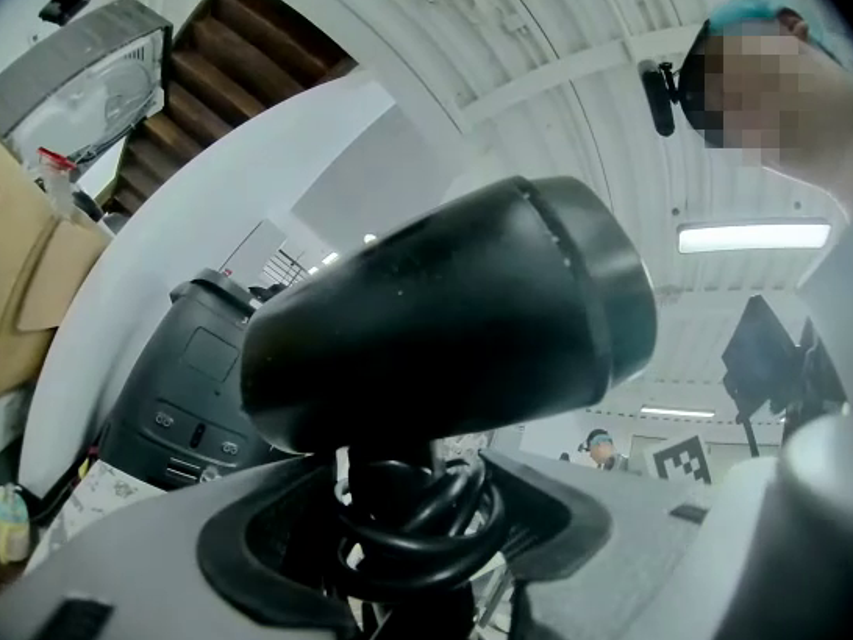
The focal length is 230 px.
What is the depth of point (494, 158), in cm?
124.4
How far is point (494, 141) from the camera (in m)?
1.178
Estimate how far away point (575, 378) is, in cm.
6.2
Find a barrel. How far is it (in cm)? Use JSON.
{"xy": [442, 312], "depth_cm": 6.8}
